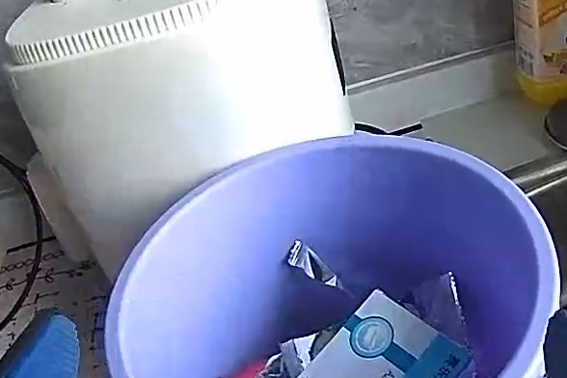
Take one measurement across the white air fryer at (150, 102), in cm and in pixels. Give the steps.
Real size ≈ 19.0 cm
Opposite edges: (33, 138), (332, 49)
Size in the image = √((332 − 33)² + (138 − 49)²) = 312 px
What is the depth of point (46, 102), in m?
0.31
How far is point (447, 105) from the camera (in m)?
0.61
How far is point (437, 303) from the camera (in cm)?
32.8
